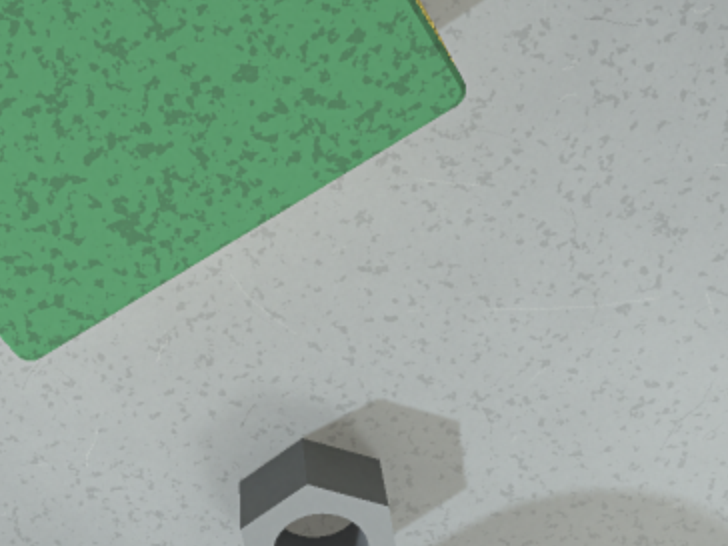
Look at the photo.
**How far into the scene is the sponge at (x=139, y=81), counting from the camera? [inches] A rough figure will do.**
~8 in

**Can you tell how far the surface at (x=253, y=365) is from the camera? [inches] A rough figure will do.**
~10 in

**Guess how far the surface at (x=13, y=315) is from the lens. [inches] A rough figure will do.**
~8 in

**What's the camera depth reading for the surface at (x=45, y=369)? [inches] A rough figure will do.**
~10 in

**Tell me how far into the scene the surface at (x=603, y=379) sits, measured from the camera. [inches] A rough figure will do.**
~11 in

**What's the camera depth reading for the surface at (x=111, y=23)? [inches] A rough figure will do.**
~7 in

